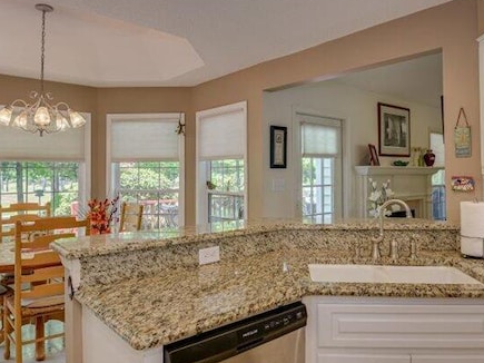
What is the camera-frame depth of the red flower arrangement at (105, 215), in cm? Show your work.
Edge pixels: (105, 198), (104, 234)
True size across the view ≈ 27.7 cm
Apparent size = √((105 − 104)² + (234 − 198)²) = 36 px
Focal length ≈ 380 px
Distance = focal length × true size / apparent size = 380 × 27.7 / 36 = 292.4 cm
